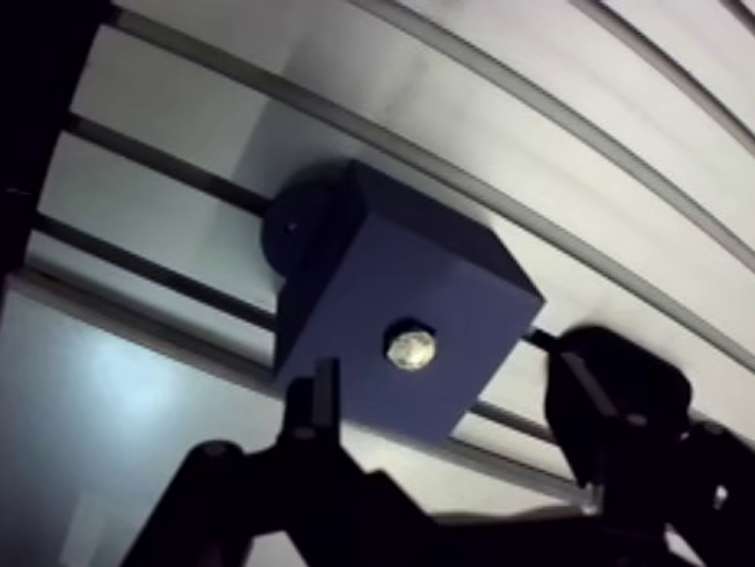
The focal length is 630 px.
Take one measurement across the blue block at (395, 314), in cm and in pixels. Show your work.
Physical span ≈ 11.0 cm
Edge pixels: (264, 246), (497, 367)
Span in pixels = √((497 − 264)² + (367 − 246)²) = 263 px
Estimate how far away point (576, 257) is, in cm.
29.6
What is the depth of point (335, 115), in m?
0.259
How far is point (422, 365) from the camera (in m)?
0.225
